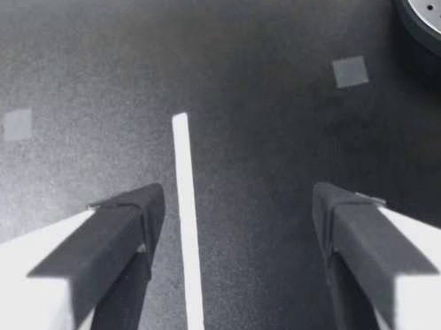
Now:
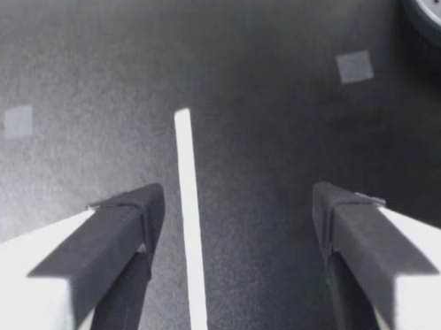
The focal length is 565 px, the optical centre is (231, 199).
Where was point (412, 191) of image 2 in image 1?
[406, 193]
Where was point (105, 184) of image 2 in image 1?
[104, 185]
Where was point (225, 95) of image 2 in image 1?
[222, 99]
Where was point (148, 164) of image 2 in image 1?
[146, 166]
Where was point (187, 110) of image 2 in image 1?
[185, 113]
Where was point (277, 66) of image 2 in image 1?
[274, 71]
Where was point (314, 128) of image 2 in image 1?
[310, 131]
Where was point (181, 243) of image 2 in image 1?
[179, 244]
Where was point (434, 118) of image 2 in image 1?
[428, 122]
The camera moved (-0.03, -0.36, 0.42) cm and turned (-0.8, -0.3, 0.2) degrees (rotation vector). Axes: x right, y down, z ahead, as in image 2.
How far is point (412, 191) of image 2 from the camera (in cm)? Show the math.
In image 1: (406, 193)
Lens distortion: small
Without the rotation = (406, 193) rotated by (0.8, 0.3, -0.2) degrees = (409, 184)
Disparity in y = 184 - 191 = -7 px, too small to triangulate
Estimated depth: about 31.6 cm
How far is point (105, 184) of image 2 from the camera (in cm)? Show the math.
In image 1: (104, 185)
Lens distortion: small
Without the rotation = (104, 185) rotated by (0.8, 0.3, -0.2) degrees = (107, 178)
Disparity in y = 178 - 184 = -6 px, too small to triangulate
Estimated depth: about 34.3 cm
